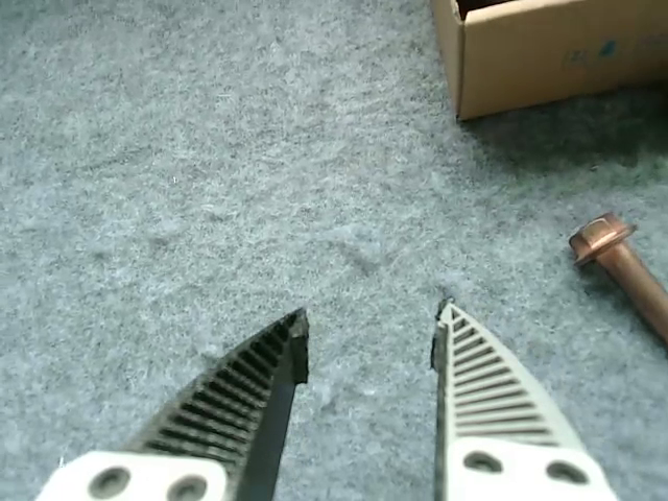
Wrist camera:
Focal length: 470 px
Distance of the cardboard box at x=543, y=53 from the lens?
Approximately 14.7 centimeters.

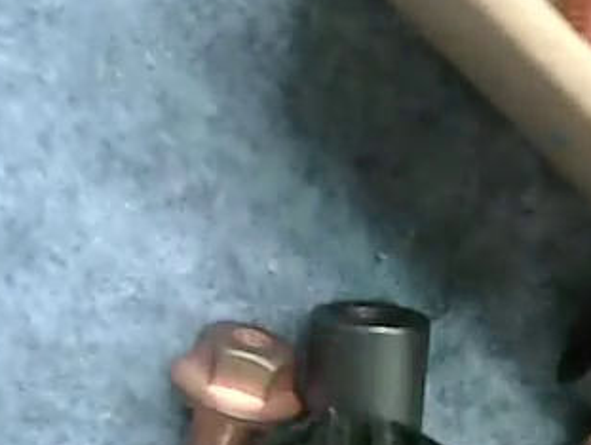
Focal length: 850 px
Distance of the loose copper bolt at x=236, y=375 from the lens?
Approximately 12.5 centimeters.

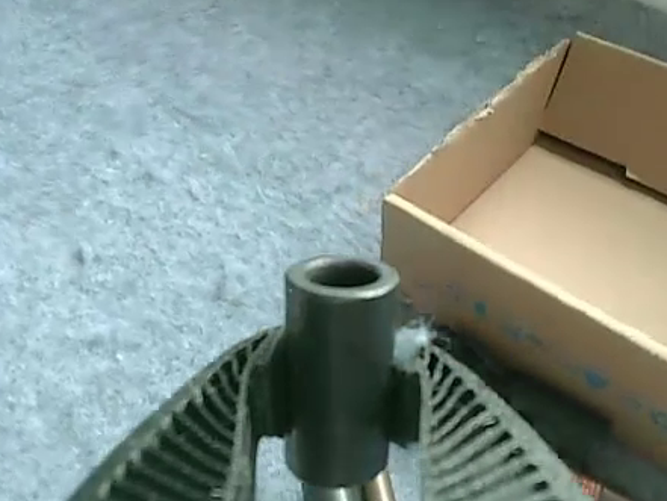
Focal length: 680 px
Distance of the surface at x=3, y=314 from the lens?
Approximately 28.0 centimeters.

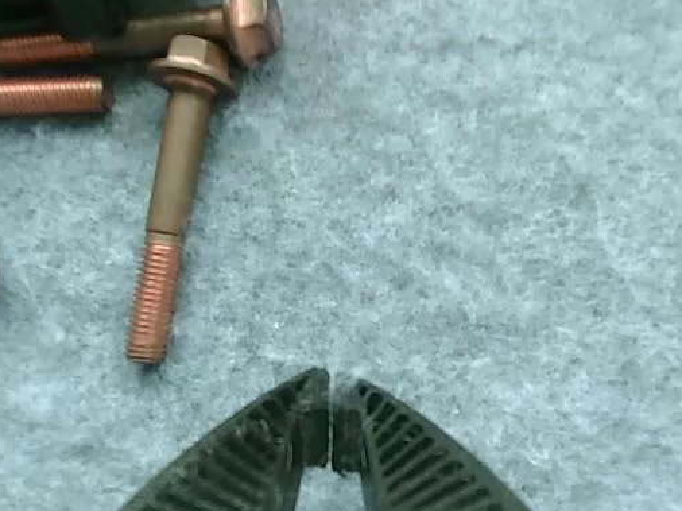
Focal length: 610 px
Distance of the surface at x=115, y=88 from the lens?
Approximately 15.8 centimeters.

